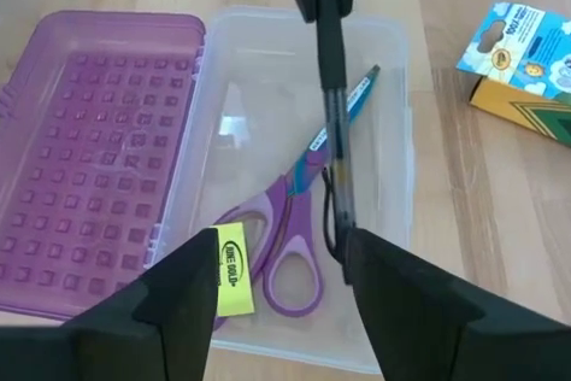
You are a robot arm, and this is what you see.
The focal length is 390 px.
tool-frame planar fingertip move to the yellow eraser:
0.7 inches left; 2.7 inches down.
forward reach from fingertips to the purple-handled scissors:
4.6 inches.
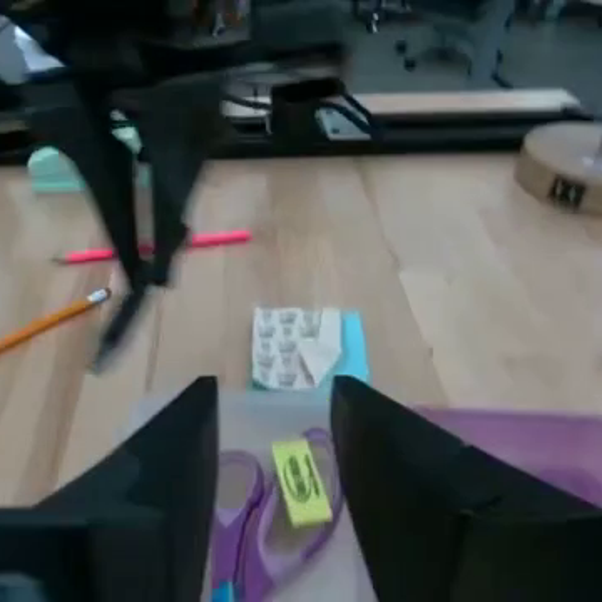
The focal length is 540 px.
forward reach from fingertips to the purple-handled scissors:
4.0 inches.
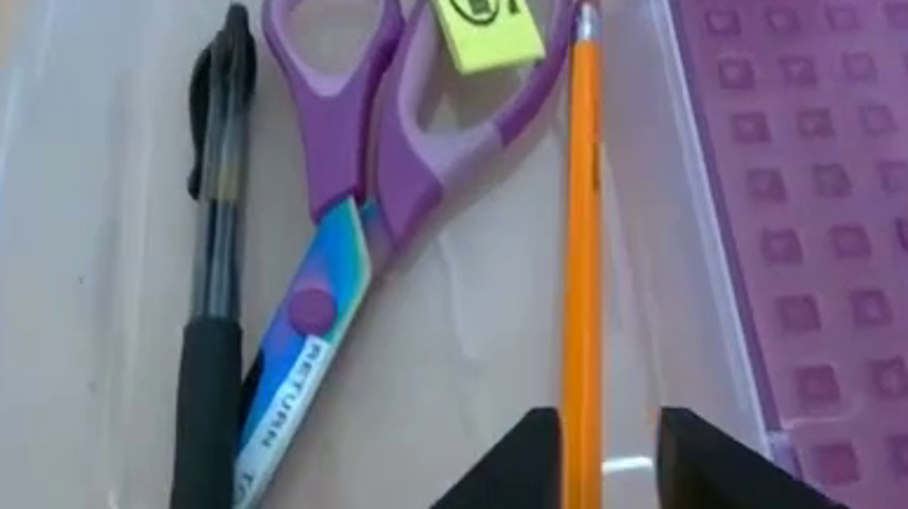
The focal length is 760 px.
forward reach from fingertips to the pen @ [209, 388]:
1.3 inches.
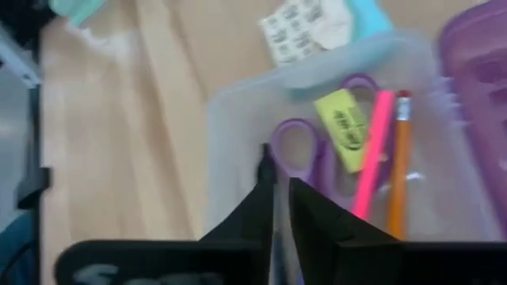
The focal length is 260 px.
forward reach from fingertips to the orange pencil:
0.6 inches.
